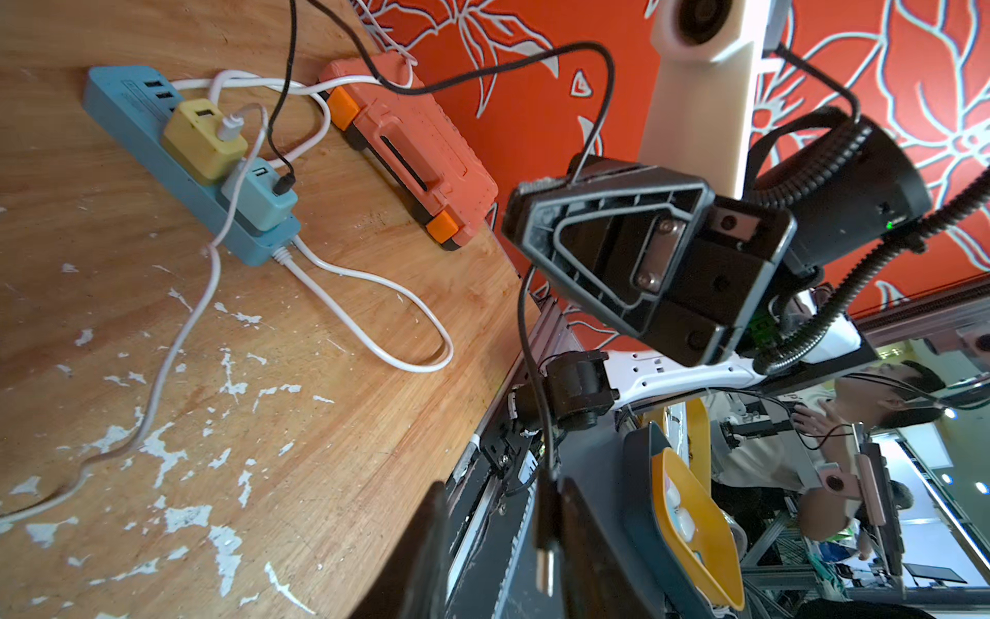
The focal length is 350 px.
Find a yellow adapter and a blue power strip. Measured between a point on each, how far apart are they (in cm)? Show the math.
Yellow adapter: pixel (208, 156), depth ≈ 25.5 cm
Blue power strip: pixel (132, 99), depth ≈ 25.9 cm
Gap across the image ≈ 7.3 cm
Depth gap = 25.9 − 25.5 = 0.4 cm
Distance = √(gap across the image² + depth gap²) = √(7.3² + 0.4²) = 7.3 cm
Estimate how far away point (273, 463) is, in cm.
26.4
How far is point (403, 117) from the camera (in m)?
0.49
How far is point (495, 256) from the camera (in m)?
0.66
